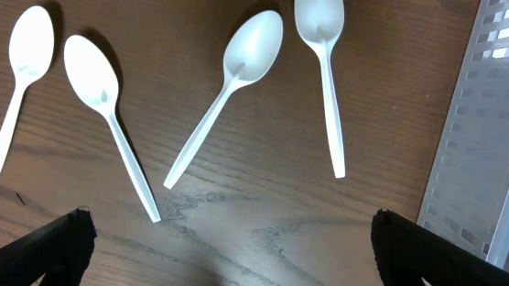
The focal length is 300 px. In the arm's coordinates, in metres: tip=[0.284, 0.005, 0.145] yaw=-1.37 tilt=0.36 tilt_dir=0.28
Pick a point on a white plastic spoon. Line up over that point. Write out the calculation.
White plastic spoon: at (252, 49)
Going straight down, the gripper lands at: (233, 143)
Error right in the image ≈ 0.013 m
Error up in the image ≈ 0.076 m
Image right, in the arm's axes = (cos(yaw), sin(yaw)) = (cos(-1.37), sin(-1.37)) = (0.199, -0.980)
Image up, in the arm's axes = (-sin(yaw), cos(yaw)) = (0.980, 0.199)
Move = error right × image right + error up × image up = 0.013 × (0.199, -0.980) + 0.076 × (0.980, 0.199) = (0.077, 0.002) m
New position = tip + move = (0.284, 0.005) + (0.077, 0.002) = (0.361, 0.007) m
Distance to move = √(0.077² + 0.002²) = 0.077 m
Lined up to begin with (within 0.02 m)? 0.077 ≥ 0.02, so no
